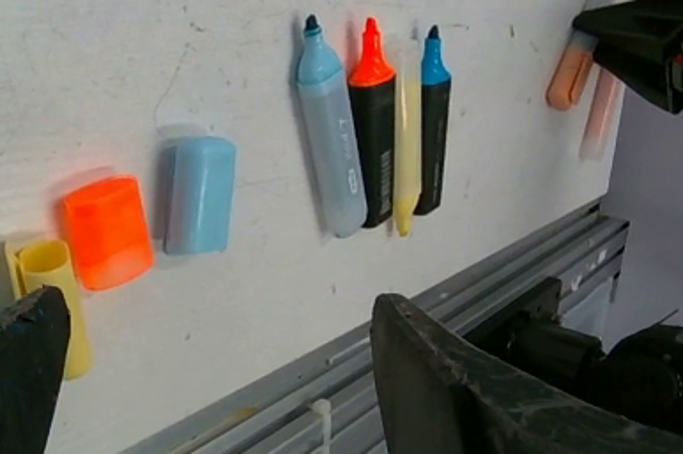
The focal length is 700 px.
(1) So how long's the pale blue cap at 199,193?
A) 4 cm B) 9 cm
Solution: A)
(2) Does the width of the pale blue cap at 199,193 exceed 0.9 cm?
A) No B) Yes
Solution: B)
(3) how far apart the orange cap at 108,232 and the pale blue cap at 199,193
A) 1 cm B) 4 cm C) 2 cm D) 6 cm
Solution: B)
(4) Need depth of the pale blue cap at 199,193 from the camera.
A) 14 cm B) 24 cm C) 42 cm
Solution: B)
